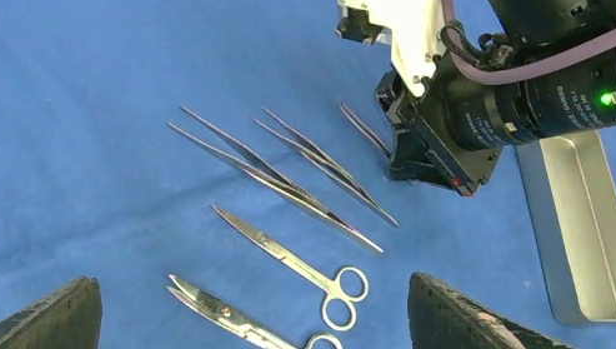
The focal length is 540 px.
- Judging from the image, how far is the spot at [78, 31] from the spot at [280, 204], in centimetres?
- The actual distance between the spot at [78, 31] and the spot at [280, 204] is close to 20.1 centimetres.
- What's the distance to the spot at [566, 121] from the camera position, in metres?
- The spot at [566, 121] lies at roughly 0.307 metres from the camera.
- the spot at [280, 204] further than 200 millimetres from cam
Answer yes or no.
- yes
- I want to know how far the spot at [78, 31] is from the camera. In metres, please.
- The camera is separated from the spot at [78, 31] by 0.402 metres.
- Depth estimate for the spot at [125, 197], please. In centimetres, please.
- The spot at [125, 197] is at a depth of 36.5 centimetres.
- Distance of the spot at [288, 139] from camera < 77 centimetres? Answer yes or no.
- yes
